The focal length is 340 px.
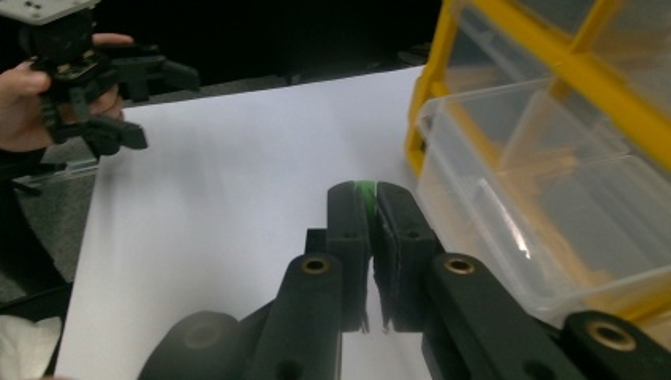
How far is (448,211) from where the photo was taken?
0.762ft

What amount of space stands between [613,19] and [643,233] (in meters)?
0.109

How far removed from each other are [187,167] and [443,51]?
31.7 centimetres

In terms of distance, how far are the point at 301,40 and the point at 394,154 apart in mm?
900

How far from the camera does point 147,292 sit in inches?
12.65

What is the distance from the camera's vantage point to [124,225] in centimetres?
36.7

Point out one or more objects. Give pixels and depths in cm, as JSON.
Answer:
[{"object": "drawer", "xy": [540, 214], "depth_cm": 22.8}]

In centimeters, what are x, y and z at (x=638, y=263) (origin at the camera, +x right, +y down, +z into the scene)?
(15.5, 3.7, 17.4)

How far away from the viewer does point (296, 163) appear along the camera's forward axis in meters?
0.430

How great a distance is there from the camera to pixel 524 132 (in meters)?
0.220

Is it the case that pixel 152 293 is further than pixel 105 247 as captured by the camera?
No

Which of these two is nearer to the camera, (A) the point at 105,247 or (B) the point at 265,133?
(A) the point at 105,247

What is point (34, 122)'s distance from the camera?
33.4 centimetres

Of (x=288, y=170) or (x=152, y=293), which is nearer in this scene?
(x=152, y=293)

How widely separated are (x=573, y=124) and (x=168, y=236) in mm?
360

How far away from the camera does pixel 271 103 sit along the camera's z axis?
1.656 ft

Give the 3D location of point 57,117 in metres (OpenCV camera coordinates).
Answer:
(-0.231, -0.061, 0.285)

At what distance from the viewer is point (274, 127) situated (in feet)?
1.546
